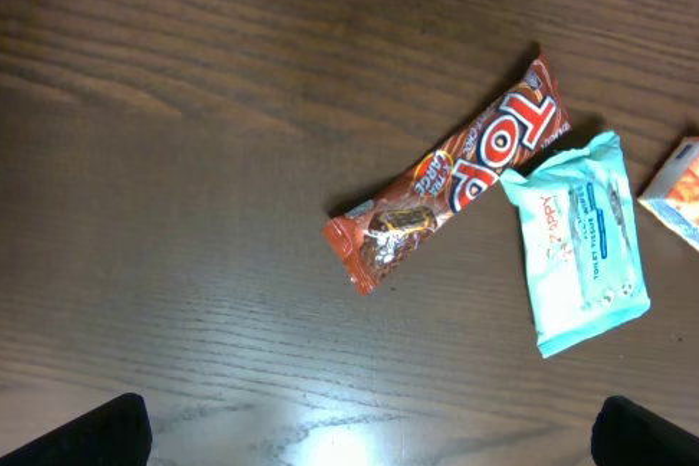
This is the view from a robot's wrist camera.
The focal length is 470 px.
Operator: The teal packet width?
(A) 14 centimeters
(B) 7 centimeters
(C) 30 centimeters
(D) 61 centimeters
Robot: B
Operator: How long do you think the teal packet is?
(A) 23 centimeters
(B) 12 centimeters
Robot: B
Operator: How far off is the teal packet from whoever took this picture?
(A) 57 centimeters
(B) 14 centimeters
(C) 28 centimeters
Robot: C
